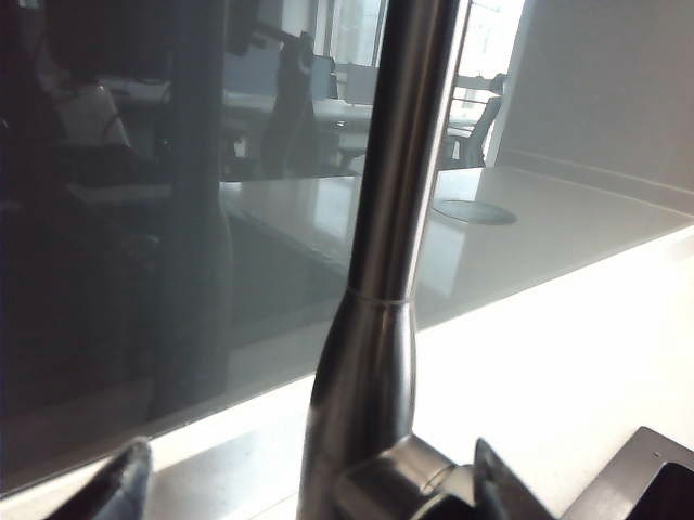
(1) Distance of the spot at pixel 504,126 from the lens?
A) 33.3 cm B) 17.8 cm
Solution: A) 33.3 cm
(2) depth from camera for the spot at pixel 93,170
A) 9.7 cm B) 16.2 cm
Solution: B) 16.2 cm
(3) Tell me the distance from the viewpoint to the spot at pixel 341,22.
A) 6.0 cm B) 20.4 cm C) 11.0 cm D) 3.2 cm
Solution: B) 20.4 cm
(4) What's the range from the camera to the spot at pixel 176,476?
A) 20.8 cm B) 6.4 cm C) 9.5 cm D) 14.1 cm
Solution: A) 20.8 cm
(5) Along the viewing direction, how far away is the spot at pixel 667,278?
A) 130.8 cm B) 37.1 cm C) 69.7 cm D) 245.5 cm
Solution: C) 69.7 cm
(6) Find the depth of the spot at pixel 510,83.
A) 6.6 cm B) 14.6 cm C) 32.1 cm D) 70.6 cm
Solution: C) 32.1 cm
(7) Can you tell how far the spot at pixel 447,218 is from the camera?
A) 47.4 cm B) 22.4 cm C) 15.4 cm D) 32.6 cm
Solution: D) 32.6 cm
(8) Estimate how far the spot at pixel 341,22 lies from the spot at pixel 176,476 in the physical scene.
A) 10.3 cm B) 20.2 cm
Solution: B) 20.2 cm
